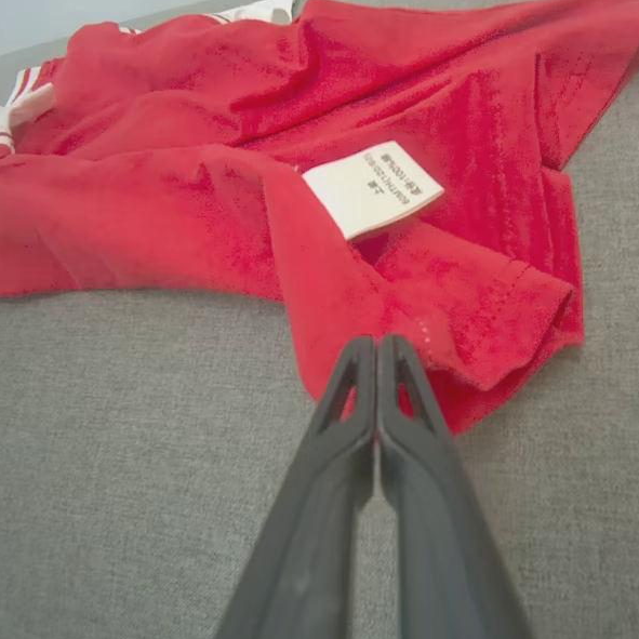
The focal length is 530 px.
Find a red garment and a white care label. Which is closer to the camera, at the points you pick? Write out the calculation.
Red garment: pixel (148, 192), depth: about 20.6 cm
White care label: pixel (374, 185), depth: about 15.4 cm
Comparison: 15.4 < 20.6
Closer to the camera: white care label
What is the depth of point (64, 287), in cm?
22.5
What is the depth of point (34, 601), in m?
0.167
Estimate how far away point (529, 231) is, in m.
0.161
